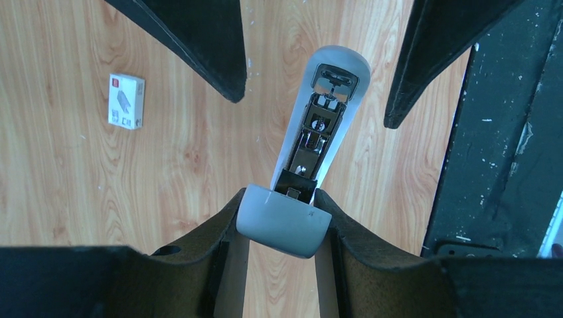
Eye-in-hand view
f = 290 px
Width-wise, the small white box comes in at three centimetres.
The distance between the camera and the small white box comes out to thirty centimetres.
